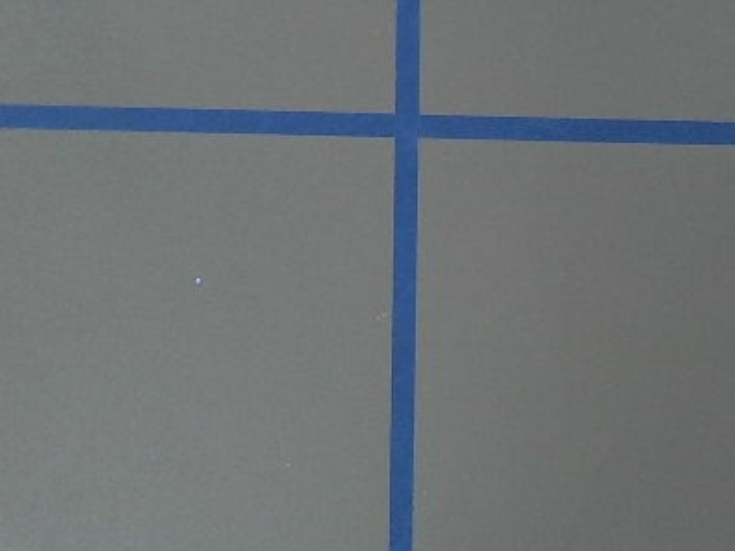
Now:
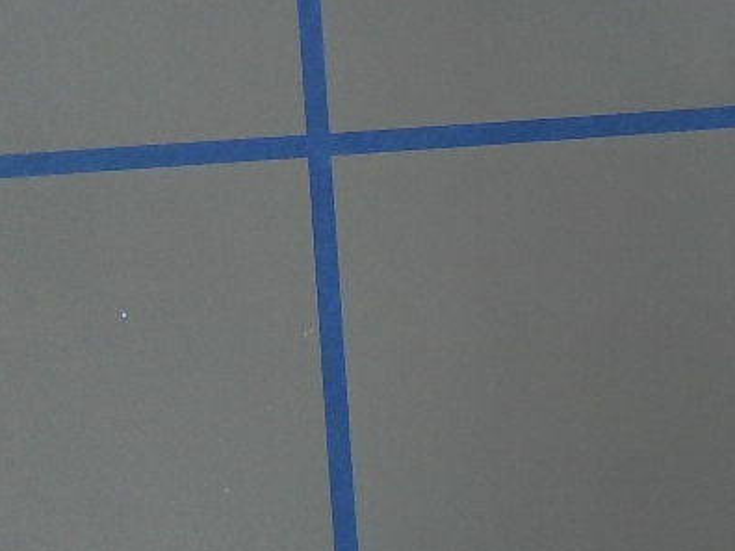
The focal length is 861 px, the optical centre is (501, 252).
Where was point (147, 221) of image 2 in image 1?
[227, 188]
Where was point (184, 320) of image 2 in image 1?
[257, 292]
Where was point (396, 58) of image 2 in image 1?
[494, 41]
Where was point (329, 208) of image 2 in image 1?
[412, 192]
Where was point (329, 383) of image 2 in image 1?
[397, 369]
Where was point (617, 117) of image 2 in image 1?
[716, 124]
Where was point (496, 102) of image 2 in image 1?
[593, 97]
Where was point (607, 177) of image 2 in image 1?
[700, 185]
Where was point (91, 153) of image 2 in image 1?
[175, 113]
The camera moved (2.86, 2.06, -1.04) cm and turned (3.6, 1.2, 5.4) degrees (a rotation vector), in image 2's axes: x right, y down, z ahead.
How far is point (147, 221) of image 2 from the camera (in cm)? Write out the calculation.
Match in image 1: (227, 188)
Lens distortion: small
Corrected for the turn = (227, 188) rotated by (-3.6, -1.2, -5.4) degrees = (205, 269)
Disparity in x = 205 − 147 = 58 px
Pixels from centre = 205 − 501 = -296 px
Depth = (focal length × move right − pixels from centre × move ahead) / disparity = (861 × 2.86 − (-296) × (-1.04)) / 58 = (2462.46 − 307.84) / 58 = 2154.62 / 58 = 37.1 cm
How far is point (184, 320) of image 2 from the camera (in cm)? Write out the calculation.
Match in image 1: (257, 292)
Lens distortion: small
Corrected for the turn = (257, 292) rotated by (-3.6, -1.2, -5.4) degrees = (243, 371)
Disparity in x = 243 − 184 = 59 px
Pixels from centre = 243 − 501 = -258 px
Depth = (focal length × move right − pixels from centre × move ahead) / disparity = (861 × 2.86 − (-258) × (-1.04)) / 59 = (2462.46 − 268.32) / 59 = 2194.14 / 59 = 37.2 cm
